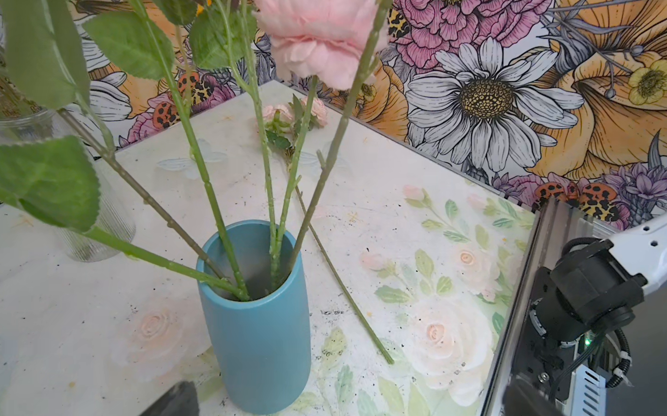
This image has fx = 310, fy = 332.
<question>Is the spot at (558, 156) less than 1.2 metres from the camera? True or false?</question>
<answer>True.</answer>
<question>So how far is the spot at (228, 351) from the spot at (135, 353)? (in m)</question>
<answer>0.213</answer>
<question>the depth at the spot at (338, 415)? (in m)</question>
<answer>0.350</answer>
<question>What distance separates the spot at (582, 233) from the camera? (in m)</question>
<answer>0.584</answer>
<question>Need the farther of the spot at (486, 111) and the spot at (135, 353) from the camera.</question>
<answer>spot at (486, 111)</answer>
<question>Which is at less depth: the spot at (228, 351) or the spot at (244, 412)?</question>
<answer>spot at (228, 351)</answer>
<question>Using depth, how far is the spot at (244, 412) from the spot at (338, 415)? (in m)</question>
<answer>0.104</answer>
<question>Straight-line distance, the spot at (558, 156) to the spot at (582, 233)? (in m)</question>
<answer>0.151</answer>
